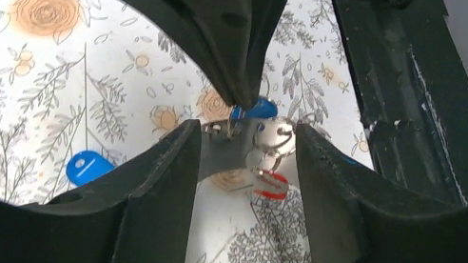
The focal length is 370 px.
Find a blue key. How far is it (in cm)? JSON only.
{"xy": [87, 165], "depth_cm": 22.7}
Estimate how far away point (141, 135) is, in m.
0.246
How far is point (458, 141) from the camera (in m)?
0.311
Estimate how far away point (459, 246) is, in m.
0.037
